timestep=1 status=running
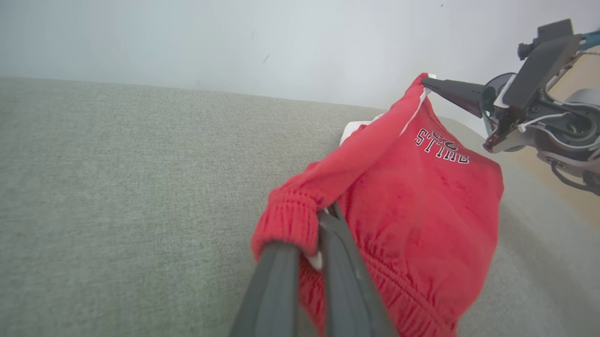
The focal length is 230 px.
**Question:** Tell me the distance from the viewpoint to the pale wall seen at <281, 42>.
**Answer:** It's about 444 millimeters away.

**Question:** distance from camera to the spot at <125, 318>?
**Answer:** It's roughly 95 millimeters from the lens.

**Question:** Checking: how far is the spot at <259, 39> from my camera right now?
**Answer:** The depth is 425 millimeters.

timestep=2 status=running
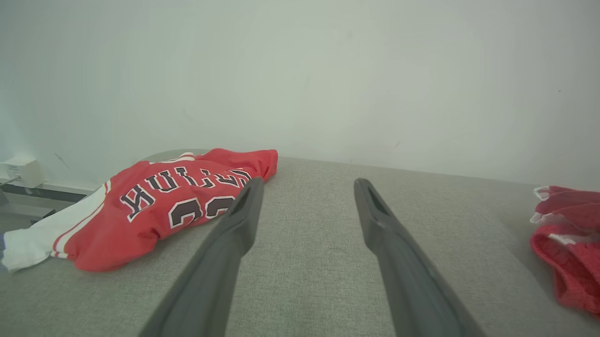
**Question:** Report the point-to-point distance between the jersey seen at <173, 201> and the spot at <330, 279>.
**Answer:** approx 173 millimeters

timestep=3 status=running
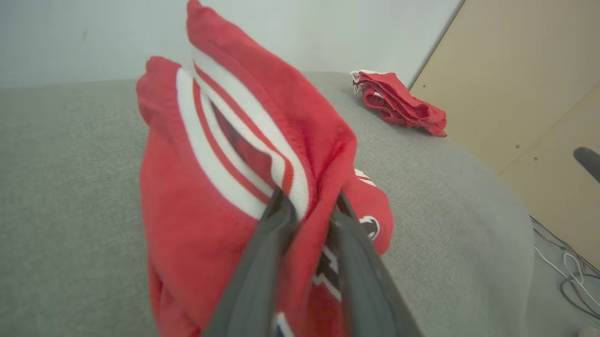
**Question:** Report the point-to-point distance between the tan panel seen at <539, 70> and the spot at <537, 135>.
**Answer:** approx 259 millimeters

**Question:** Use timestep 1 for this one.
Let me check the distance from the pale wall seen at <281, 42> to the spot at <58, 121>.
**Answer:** Approximately 372 millimeters.

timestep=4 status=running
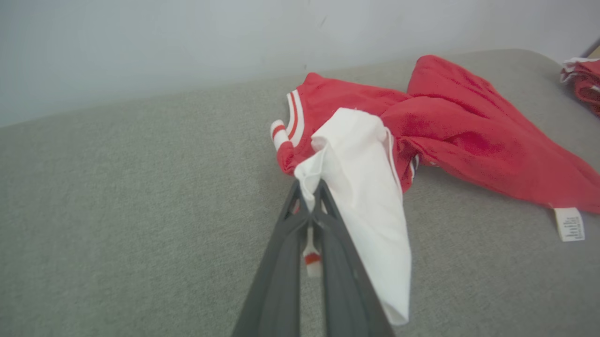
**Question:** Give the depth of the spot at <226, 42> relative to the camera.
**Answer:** Roughly 400 millimeters from the viewpoint.

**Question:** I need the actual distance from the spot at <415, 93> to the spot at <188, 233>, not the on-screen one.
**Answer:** About 260 millimeters.

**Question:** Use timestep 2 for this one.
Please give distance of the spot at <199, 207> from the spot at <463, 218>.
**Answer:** They're about 343 millimeters apart.

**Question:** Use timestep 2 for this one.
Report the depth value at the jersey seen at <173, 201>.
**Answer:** Approximately 232 millimeters.

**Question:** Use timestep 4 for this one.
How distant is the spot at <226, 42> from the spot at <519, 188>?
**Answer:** About 447 millimeters.

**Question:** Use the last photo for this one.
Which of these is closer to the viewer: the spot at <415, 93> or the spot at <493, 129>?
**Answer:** I'd say the spot at <493, 129>.

